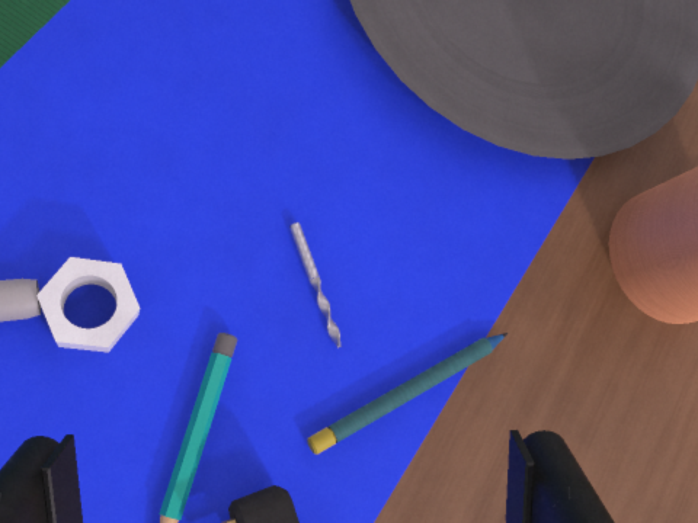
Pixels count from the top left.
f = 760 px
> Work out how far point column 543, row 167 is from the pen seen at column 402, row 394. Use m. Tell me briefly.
My estimate is 0.16 m.
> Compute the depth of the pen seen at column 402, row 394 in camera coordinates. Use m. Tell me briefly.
0.38 m from the camera.
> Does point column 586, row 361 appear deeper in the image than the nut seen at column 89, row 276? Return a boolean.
True
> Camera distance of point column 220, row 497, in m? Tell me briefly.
Its depth is about 0.35 m.
